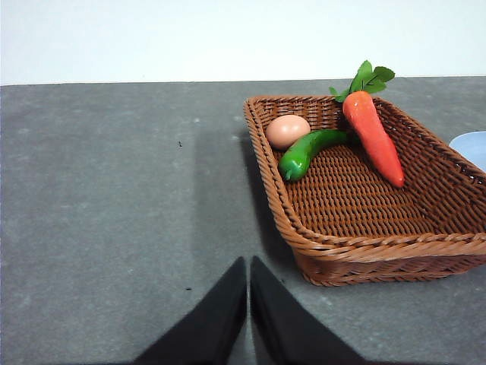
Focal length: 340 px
Compared with panning left, does panning the camera right carry more or less chance of the carrot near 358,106 blocking the middle of the view?
(A) less
(B) more
(B)
In image coordinates where y increases downward, which object has the smaller y value: the green pepper near 294,163 or the carrot?
(A) the green pepper
(B) the carrot
(B)
If I push the wicker basket near 353,228 from its left side, will it move toward the centre or away from the centre of the photo?
(A) away from the centre
(B) toward the centre
(A)
Would turning the camera left swing it toward or away from the carrot?
(A) away from
(B) toward
(A)
